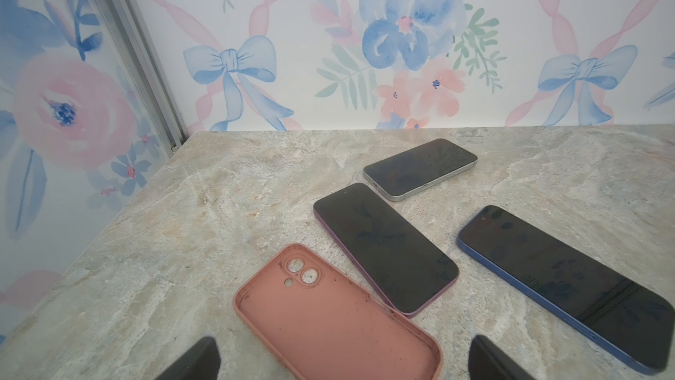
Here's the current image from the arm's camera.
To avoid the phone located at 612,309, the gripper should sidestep left.
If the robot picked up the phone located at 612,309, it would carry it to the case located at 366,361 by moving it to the left in the frame.
